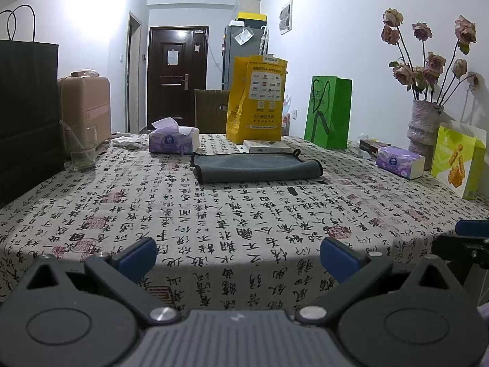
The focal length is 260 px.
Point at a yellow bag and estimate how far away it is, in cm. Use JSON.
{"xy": [256, 96], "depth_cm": 81.5}
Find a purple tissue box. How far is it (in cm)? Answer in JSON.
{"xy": [405, 163], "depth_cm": 62.5}
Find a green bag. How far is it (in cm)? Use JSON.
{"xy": [327, 126], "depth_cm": 89.1}
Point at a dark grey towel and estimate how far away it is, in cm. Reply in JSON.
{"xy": [229, 168], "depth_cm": 54.8}
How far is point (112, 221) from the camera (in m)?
0.36
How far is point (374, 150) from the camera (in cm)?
86.1
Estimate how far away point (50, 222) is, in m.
0.33
